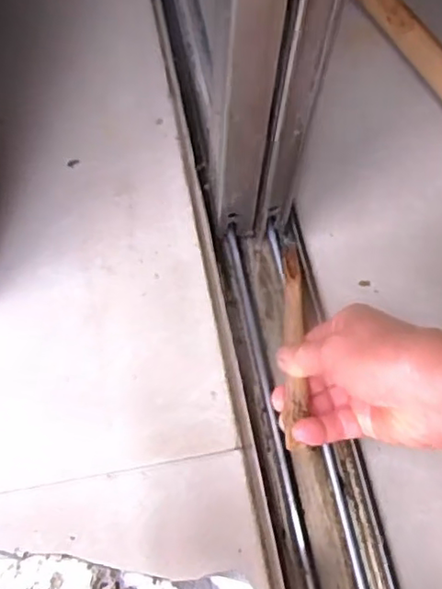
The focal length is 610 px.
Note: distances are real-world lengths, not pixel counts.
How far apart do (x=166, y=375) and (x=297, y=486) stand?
125 millimetres

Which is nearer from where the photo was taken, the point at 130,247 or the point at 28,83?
the point at 130,247

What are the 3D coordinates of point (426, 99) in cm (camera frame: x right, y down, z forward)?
(18.2, -17.2, 56.1)

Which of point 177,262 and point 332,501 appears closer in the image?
point 332,501

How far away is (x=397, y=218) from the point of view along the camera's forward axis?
1.688ft

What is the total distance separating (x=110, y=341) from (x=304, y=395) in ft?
0.570

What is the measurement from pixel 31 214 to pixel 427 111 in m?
0.357

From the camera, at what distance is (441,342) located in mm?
298

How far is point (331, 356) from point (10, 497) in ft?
0.794

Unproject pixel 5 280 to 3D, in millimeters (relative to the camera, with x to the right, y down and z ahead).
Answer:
(-172, -11, 477)

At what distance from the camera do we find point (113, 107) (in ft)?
1.828

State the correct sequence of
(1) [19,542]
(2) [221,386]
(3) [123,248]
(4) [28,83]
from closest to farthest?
1. (1) [19,542]
2. (2) [221,386]
3. (3) [123,248]
4. (4) [28,83]

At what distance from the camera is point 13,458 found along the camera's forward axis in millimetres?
417

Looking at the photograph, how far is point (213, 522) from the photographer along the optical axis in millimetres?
403

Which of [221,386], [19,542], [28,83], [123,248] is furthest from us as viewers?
[28,83]

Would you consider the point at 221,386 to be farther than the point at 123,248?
No

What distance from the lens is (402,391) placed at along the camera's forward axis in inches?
11.74

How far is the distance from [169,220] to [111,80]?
0.547 feet

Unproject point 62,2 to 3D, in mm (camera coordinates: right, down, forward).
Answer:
(-157, -288, 613)

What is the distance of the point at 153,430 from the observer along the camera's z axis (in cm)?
42.9

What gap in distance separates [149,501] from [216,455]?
5.6 cm

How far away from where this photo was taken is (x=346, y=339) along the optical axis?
32.4 centimetres

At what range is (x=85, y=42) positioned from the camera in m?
0.590
